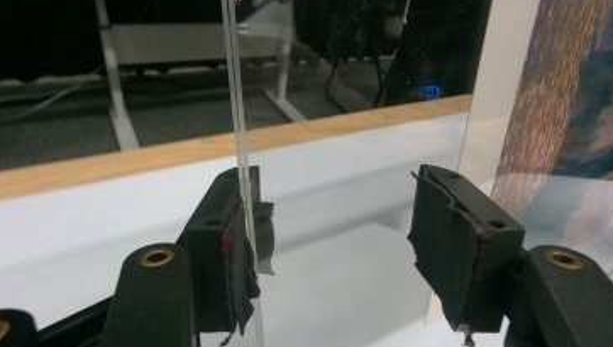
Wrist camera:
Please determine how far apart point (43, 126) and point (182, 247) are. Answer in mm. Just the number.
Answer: 1748
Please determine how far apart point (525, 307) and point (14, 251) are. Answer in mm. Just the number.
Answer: 269
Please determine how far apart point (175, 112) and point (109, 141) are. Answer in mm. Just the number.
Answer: 348
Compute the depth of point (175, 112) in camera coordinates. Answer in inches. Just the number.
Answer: 67.0
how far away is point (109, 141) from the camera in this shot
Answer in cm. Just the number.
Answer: 144.2
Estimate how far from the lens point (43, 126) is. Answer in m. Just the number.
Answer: 1.463
